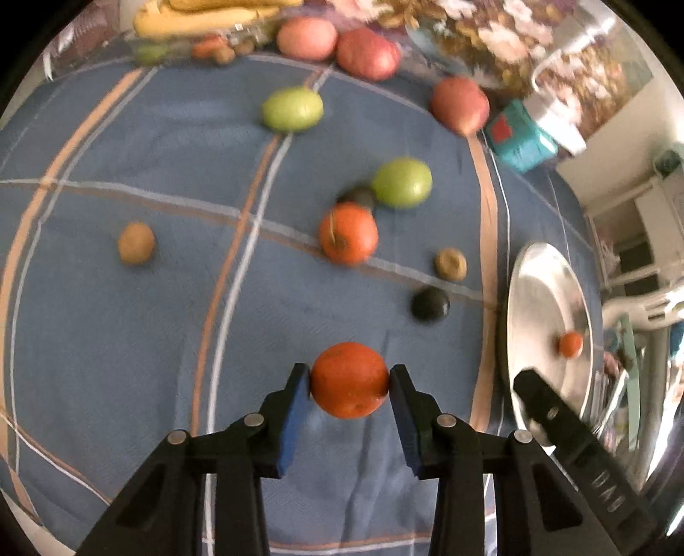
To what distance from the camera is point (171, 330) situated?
0.434 feet

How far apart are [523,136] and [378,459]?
405 millimetres

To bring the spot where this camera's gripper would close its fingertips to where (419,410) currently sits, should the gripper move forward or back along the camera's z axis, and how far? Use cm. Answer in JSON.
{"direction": "back", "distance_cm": 4.8}

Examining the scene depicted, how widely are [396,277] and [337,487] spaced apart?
0.154 m

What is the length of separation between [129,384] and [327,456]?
13.4 centimetres

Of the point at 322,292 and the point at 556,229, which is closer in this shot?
the point at 322,292

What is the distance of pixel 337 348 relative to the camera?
0.124m

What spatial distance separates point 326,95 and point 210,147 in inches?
5.06

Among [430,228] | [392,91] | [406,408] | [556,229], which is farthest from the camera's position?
[556,229]

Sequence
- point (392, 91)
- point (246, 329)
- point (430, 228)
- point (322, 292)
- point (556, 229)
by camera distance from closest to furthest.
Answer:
point (246, 329), point (322, 292), point (430, 228), point (392, 91), point (556, 229)

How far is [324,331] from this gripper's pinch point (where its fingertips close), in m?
0.039

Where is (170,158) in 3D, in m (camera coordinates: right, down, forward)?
(-0.135, -0.109, 0.148)

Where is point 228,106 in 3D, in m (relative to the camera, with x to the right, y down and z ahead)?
(-0.105, -0.173, 0.171)

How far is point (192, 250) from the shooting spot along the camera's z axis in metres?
0.145

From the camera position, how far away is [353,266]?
0.589 ft

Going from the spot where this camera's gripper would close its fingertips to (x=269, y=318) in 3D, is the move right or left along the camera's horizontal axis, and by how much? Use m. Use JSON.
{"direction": "left", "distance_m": 0.045}

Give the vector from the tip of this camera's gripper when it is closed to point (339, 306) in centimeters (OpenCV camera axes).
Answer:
(-0.4, -3.1, 4.0)

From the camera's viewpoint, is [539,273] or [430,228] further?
[539,273]

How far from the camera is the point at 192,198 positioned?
0.492ft

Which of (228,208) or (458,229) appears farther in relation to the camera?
(458,229)

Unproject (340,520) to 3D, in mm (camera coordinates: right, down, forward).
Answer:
(-3, 155, 138)

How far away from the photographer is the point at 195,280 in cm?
14.3

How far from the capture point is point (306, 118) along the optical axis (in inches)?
6.74

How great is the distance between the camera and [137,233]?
0.118m

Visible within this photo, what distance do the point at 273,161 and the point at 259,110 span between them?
0.066 metres

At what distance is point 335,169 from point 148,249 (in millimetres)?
149

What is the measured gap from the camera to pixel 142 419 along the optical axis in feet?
0.371
